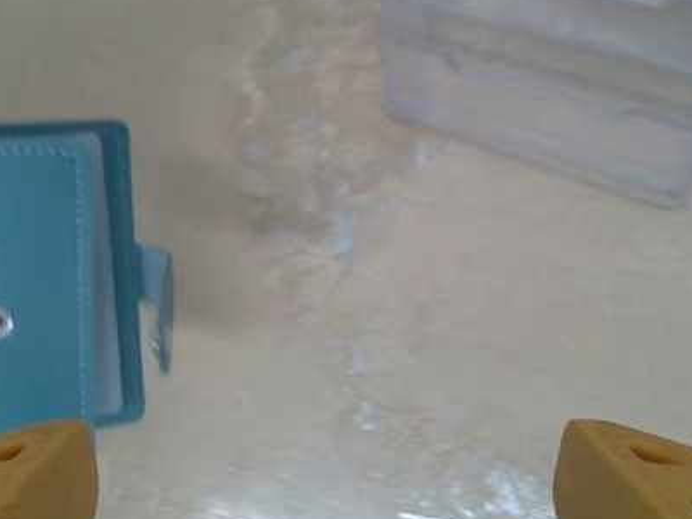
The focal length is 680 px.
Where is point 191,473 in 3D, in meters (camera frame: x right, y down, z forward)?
(-0.062, 0.086, 0.278)

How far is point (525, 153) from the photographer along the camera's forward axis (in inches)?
9.42

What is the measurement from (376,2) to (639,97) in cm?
10.1

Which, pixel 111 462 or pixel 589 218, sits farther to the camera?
pixel 111 462

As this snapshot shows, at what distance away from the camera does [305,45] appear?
0.263m

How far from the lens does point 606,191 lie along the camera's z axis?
9.13 inches

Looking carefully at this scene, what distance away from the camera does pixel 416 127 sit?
0.250 metres

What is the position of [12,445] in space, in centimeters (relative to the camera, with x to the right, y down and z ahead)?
(-4.1, 2.3, 8.4)

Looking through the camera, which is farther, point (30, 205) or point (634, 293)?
point (634, 293)

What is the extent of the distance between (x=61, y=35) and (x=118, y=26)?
0.031 meters

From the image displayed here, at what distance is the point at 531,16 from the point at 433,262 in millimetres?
94

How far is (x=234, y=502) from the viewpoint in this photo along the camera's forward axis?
0.273m

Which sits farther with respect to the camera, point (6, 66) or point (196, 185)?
point (6, 66)

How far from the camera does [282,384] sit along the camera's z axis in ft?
0.875

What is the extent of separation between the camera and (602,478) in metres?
0.083

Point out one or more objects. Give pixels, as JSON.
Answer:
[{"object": "clear plastic case", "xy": [585, 57]}]

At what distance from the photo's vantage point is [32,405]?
0.187 metres

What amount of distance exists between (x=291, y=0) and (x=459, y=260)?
0.399ft
